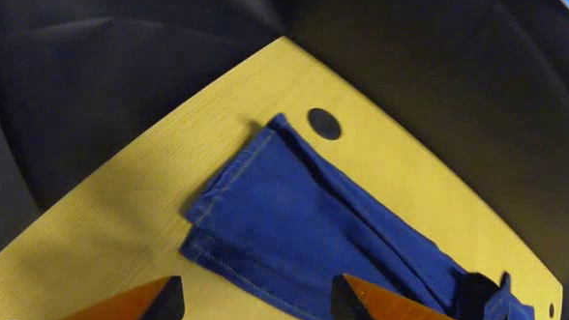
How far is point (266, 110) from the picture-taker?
14.17 inches

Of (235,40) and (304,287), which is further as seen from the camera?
(235,40)

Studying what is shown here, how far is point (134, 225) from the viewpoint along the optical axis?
0.216 meters

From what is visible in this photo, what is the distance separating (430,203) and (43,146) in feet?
2.069

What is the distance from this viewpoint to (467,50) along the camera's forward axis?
308 mm

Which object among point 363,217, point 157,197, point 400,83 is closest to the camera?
point 157,197

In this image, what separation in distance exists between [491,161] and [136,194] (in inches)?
19.48

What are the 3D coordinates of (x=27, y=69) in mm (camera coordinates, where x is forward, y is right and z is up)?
(320, -375, 147)

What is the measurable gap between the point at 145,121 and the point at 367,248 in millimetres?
418

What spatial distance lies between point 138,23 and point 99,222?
32.4 centimetres

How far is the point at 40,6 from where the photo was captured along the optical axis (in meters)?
0.263

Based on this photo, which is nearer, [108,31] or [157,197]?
[157,197]

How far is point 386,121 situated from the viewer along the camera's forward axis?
0.465 meters

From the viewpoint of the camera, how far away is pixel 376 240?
30.5cm

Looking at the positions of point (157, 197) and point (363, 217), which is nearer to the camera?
point (157, 197)

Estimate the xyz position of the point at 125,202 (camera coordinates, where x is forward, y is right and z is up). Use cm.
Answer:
(22.2, -12.6, -4.0)

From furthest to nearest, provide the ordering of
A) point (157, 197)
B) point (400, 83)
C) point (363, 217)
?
point (400, 83)
point (363, 217)
point (157, 197)

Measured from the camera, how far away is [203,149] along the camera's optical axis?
28.9 cm

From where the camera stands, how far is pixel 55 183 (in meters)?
0.469

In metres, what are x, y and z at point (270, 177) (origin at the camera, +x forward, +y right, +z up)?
(0.293, -0.013, -0.019)

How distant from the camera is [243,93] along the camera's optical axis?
359 millimetres

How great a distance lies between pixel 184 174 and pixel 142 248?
0.085m

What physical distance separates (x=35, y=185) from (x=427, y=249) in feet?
2.147
